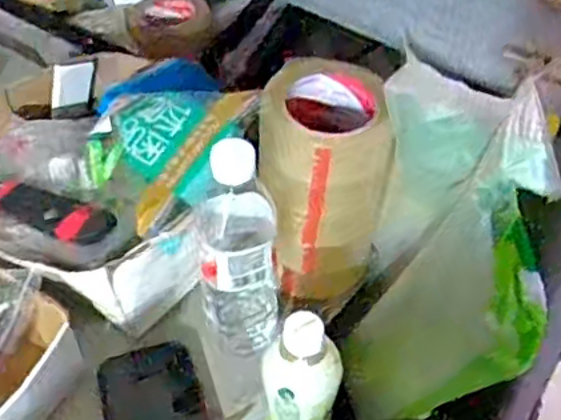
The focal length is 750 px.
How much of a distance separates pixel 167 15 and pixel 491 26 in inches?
24.36

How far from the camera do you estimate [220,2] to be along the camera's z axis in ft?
3.91

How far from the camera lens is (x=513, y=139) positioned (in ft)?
1.75

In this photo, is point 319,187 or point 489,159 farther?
point 319,187

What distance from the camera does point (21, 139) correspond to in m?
0.78

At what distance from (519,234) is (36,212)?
425mm

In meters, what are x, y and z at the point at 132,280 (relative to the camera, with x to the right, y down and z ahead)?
(-0.131, 0.063, 0.663)

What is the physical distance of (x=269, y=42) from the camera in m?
1.00

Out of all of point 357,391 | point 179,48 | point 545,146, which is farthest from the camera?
point 179,48

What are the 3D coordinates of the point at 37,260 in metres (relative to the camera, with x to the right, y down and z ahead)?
(-0.216, 0.045, 0.667)

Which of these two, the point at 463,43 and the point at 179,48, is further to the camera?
the point at 179,48

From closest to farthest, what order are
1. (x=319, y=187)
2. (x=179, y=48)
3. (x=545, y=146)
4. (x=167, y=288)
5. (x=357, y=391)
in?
(x=545, y=146), (x=319, y=187), (x=167, y=288), (x=357, y=391), (x=179, y=48)

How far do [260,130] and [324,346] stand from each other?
19.7cm

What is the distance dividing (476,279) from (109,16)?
69.3 centimetres

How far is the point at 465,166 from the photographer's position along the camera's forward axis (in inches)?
22.73

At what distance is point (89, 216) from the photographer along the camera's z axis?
671 millimetres

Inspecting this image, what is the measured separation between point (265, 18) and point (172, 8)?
14.4cm

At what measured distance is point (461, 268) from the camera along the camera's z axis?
607 mm

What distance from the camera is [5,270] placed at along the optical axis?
672 millimetres

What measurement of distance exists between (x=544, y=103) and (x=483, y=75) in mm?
48

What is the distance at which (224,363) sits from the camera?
69.0 centimetres

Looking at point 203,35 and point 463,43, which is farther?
point 203,35

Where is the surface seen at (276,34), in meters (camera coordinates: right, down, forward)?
(-0.005, -0.229, 0.997)
